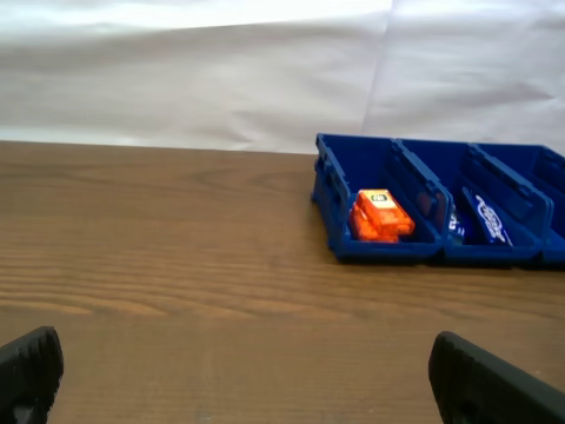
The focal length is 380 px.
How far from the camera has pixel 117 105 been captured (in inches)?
20.97

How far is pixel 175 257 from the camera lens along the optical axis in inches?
14.68

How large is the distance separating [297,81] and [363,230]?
0.850 ft

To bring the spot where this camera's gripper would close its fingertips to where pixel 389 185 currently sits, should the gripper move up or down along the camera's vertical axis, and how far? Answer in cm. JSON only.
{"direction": "up", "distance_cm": 6.8}

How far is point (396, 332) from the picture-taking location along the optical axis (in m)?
0.33

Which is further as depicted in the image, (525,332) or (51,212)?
(51,212)

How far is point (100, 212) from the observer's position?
419 mm

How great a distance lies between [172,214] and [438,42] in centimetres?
42.8

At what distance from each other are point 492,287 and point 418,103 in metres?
0.30

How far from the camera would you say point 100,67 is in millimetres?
503

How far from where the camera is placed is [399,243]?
14.91 inches

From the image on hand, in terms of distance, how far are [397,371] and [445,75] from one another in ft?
1.45

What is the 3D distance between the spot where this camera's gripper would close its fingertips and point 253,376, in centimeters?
19.8

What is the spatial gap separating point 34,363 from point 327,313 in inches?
10.91

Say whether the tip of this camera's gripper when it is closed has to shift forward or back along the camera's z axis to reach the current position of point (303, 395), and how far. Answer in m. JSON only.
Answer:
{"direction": "forward", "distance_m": 0.173}

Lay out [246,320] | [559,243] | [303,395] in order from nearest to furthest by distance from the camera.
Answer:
[303,395] < [246,320] < [559,243]

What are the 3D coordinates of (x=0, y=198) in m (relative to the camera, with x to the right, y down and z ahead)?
(-0.336, -0.016, 0.417)

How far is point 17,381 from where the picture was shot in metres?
0.08

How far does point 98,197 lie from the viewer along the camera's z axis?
445mm

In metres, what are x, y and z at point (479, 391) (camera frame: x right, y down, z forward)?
(0.037, 0.034, 0.077)

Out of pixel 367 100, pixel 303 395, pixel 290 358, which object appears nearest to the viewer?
pixel 303 395

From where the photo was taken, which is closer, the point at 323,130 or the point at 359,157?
the point at 359,157

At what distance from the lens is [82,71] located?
0.50 m

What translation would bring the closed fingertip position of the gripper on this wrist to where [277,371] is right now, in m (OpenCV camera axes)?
(0.007, 0.082, 0.186)

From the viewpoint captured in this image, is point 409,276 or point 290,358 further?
point 409,276

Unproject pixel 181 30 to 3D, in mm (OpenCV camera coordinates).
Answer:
(-134, -241, 493)

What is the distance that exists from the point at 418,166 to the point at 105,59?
42.5cm
